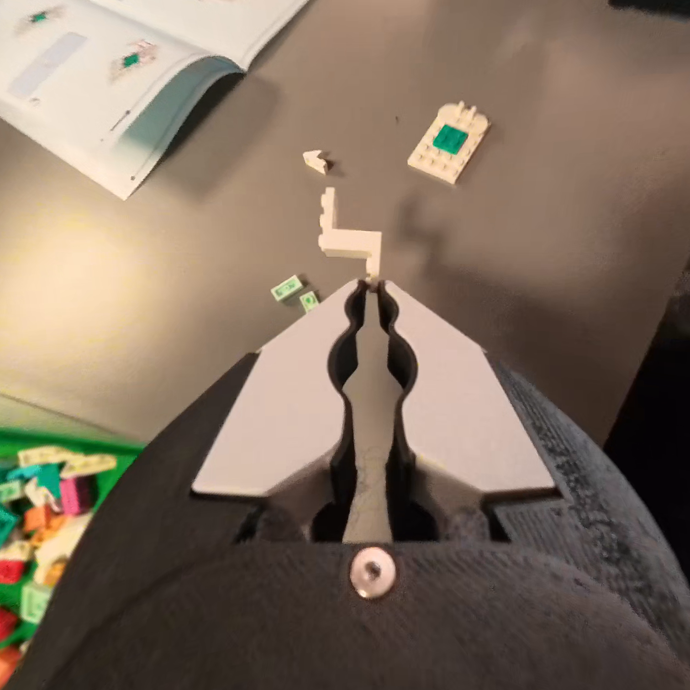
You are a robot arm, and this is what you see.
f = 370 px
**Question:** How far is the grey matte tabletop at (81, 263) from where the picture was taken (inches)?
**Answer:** 9.3 inches

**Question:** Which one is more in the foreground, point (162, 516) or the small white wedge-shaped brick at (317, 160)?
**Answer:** Point (162, 516)

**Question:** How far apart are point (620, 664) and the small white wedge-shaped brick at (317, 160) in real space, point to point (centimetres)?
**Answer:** 23.6 centimetres

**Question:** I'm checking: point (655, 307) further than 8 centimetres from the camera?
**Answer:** Yes

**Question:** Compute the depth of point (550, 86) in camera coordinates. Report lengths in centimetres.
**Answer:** 21.5 centimetres

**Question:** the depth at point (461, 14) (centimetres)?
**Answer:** 24.0 centimetres

